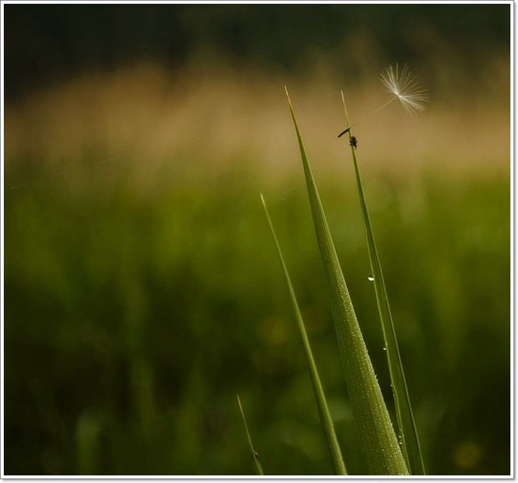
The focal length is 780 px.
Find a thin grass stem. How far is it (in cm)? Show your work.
Location: (391, 337)
Opposite edges: (342, 91), (417, 472)
Size in pixels = √((417 - 342)² + (472 - 91)²) = 388 px
Real size ≈ 7.2 cm
Distance from the camera = focal length · real size / size in pixels = 780 · 7.2 / 388 = 14.5 cm
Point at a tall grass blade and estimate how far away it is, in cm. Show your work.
Location: (353, 348)
Opposite edges: (286, 89), (387, 472)
Size in pixels = √((387 - 286)² + (472 - 89)²) = 396 px
Real size ≈ 7.0 cm
Distance from the camera = focal length · real size / size in pixels = 780 · 7.0 / 396 = 13.8 cm
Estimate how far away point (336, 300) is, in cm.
13.8
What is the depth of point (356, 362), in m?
0.138
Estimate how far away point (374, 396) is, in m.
0.136
